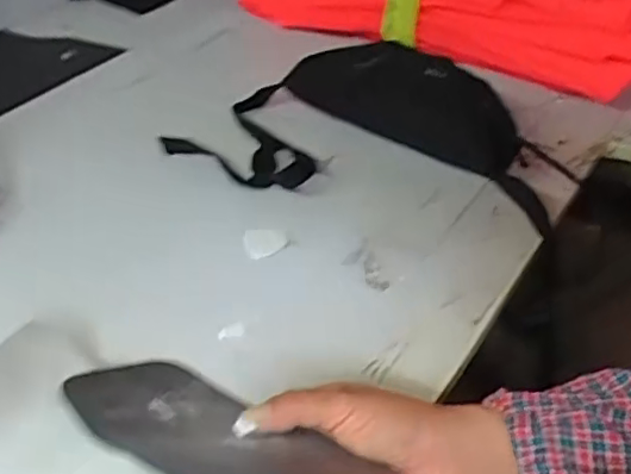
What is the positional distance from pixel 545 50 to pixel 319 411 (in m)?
0.521

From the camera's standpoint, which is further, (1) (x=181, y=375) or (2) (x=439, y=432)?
(1) (x=181, y=375)

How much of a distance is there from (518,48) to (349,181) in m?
0.252

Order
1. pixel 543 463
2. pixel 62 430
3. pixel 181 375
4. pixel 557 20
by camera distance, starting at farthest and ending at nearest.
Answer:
pixel 557 20 > pixel 181 375 > pixel 62 430 > pixel 543 463

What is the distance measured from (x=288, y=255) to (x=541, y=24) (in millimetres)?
368

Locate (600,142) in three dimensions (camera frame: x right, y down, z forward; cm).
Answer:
(29.7, -9.9, 68.9)

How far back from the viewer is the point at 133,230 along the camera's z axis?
719 mm

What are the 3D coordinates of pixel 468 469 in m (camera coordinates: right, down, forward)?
(0.085, 0.129, 0.368)

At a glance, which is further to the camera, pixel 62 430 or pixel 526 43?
pixel 526 43

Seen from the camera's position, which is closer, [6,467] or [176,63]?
[6,467]

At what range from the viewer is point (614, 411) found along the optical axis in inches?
14.51

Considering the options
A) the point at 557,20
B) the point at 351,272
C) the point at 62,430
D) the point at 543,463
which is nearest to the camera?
the point at 543,463

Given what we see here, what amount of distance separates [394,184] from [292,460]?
1.241 feet

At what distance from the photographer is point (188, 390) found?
47.2 cm

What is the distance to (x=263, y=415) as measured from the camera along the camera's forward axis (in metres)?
0.384

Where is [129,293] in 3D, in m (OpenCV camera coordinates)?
(-0.204, 0.062, 0.724)

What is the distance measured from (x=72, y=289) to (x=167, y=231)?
118 millimetres

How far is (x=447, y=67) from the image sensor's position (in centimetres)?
64.5

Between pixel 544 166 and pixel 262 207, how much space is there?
0.943 feet

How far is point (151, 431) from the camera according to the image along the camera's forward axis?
39.5 cm

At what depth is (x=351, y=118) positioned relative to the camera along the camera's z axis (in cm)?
72.9

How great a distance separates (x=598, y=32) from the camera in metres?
0.696

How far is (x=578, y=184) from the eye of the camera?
65.0 centimetres
